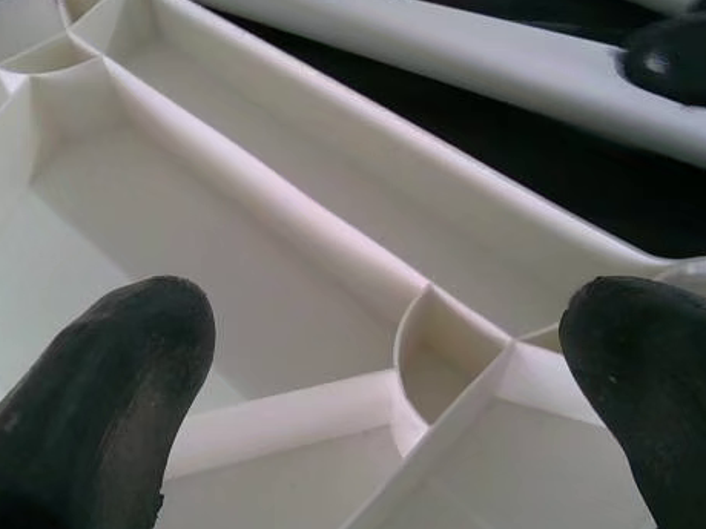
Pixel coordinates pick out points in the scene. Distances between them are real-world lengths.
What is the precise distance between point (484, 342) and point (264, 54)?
158 mm

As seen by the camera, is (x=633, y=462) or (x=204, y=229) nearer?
(x=633, y=462)

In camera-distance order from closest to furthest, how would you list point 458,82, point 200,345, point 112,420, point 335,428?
point 112,420
point 200,345
point 335,428
point 458,82

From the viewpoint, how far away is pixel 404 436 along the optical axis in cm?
17.8

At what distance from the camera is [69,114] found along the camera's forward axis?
268mm

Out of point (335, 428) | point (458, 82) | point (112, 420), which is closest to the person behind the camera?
point (112, 420)

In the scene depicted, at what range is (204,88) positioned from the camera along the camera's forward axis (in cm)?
29.8

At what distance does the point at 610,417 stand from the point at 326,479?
11.9 cm

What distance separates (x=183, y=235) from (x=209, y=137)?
4.1 cm

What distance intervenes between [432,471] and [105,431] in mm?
129

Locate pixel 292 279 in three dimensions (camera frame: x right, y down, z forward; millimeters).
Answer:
(-22, 6, 227)

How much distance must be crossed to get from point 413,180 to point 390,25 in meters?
0.076

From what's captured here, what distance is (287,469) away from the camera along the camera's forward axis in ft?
0.638

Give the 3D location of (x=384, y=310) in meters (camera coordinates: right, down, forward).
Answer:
(0.010, 0.015, 0.204)

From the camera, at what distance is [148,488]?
79mm

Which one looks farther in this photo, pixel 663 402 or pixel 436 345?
pixel 436 345

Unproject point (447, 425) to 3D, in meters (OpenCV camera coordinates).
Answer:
(0.025, 0.043, 0.166)

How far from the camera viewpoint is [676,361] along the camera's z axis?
7.3 centimetres

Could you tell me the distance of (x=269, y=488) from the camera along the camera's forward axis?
0.192 m

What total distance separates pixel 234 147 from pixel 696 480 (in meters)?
0.181

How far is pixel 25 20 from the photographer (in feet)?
1.006

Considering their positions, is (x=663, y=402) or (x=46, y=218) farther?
(x=46, y=218)

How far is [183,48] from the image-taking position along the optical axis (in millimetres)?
309
